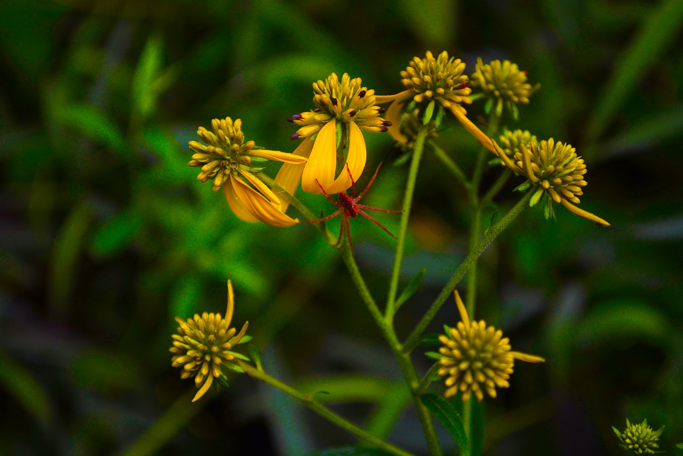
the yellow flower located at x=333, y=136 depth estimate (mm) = 137
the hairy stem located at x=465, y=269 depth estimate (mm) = 134
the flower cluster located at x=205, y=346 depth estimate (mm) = 142
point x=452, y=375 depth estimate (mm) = 131
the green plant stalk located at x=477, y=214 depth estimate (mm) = 168
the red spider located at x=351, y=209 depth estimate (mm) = 144
